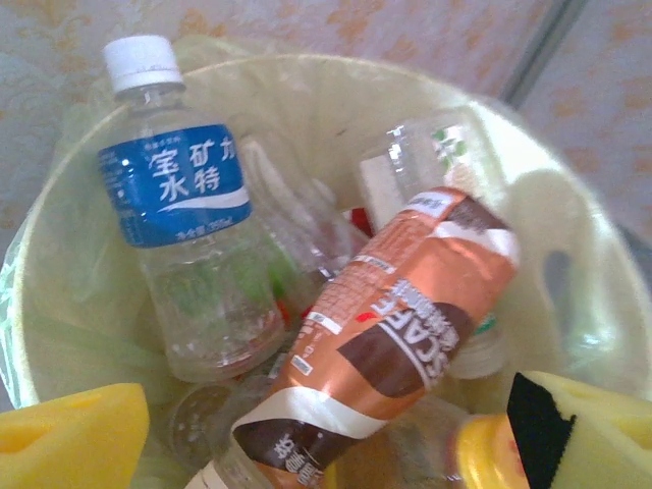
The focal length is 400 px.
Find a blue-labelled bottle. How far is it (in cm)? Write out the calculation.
Location: (168, 158)
Endpoints: (124, 38), (244, 371)
Size in the image = sqrt((244 - 124)^2 + (371 - 38)^2) = 354 px
Actual size ≈ 15.6 cm
Depth = focal length * actual size / size in the image = 400 * 15.6 / 354 = 17.6 cm
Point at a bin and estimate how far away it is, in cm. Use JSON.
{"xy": [77, 325], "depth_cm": 16.8}
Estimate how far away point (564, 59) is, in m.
0.589
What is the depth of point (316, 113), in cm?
24.4
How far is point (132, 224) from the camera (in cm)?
17.2
